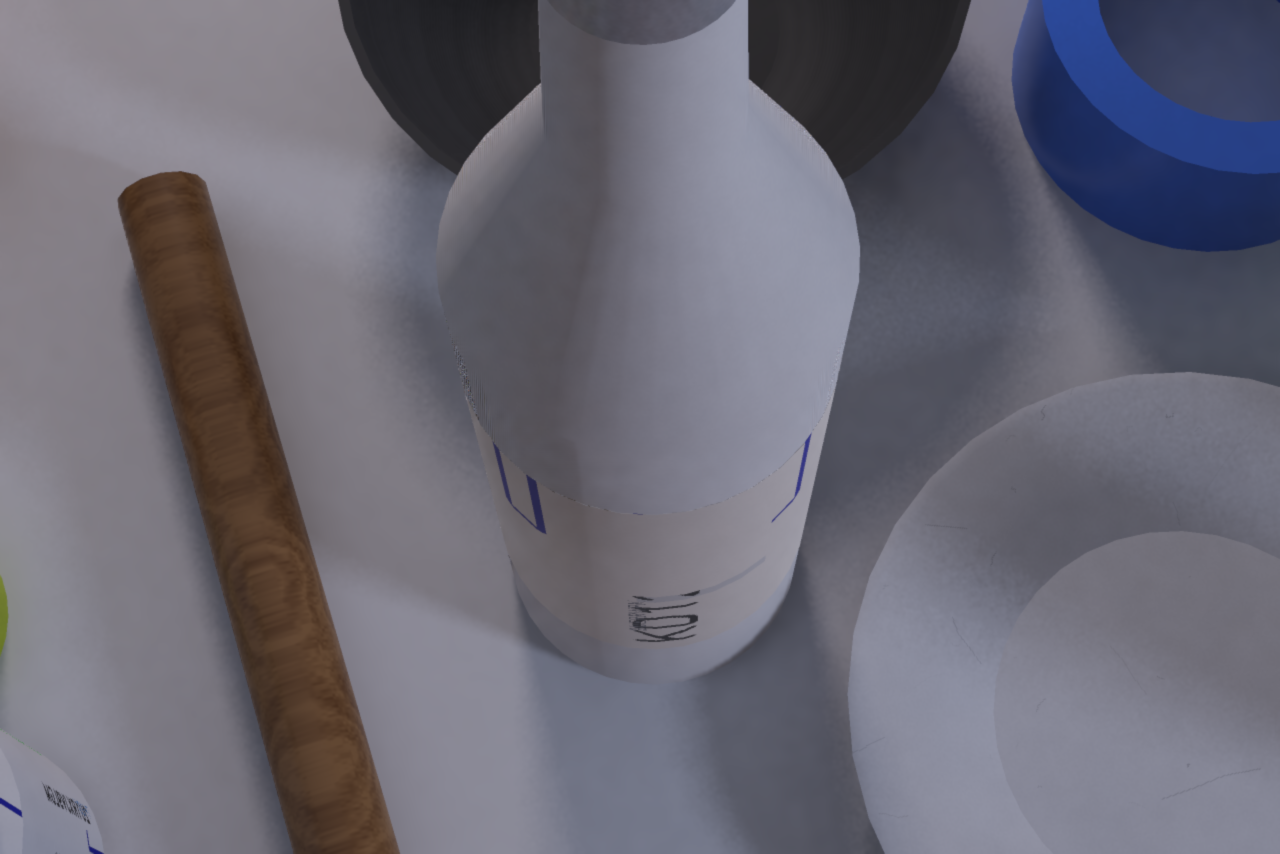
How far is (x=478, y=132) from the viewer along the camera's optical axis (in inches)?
21.92

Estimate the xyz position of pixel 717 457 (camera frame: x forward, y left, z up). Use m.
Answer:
(0.357, -0.014, -0.005)

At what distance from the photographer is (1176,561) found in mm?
528

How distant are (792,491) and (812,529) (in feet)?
0.41

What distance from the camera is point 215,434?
1.708 ft

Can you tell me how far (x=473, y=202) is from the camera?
1.125ft

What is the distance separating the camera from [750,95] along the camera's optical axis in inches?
12.49

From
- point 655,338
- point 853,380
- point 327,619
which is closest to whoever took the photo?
point 655,338

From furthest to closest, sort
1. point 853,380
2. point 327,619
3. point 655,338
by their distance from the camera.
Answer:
1. point 853,380
2. point 327,619
3. point 655,338

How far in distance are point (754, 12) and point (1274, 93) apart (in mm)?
151

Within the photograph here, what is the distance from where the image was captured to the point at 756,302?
0.33m

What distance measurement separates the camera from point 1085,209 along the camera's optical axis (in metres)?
0.57

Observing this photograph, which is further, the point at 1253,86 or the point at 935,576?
the point at 1253,86

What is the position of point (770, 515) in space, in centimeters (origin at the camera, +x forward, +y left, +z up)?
(41.3, -2.7, -1.8)

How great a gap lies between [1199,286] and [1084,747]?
136mm

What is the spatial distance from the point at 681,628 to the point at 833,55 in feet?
0.63

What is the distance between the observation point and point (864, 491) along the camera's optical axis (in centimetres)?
54.0

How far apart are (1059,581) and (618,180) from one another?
10.43 inches

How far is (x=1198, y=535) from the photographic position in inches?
20.90

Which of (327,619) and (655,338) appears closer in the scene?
(655,338)

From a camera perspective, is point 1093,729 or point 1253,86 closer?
point 1093,729

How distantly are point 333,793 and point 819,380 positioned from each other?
19.5 cm

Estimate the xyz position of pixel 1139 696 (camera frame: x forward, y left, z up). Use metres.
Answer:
(0.517, -0.128, -0.069)
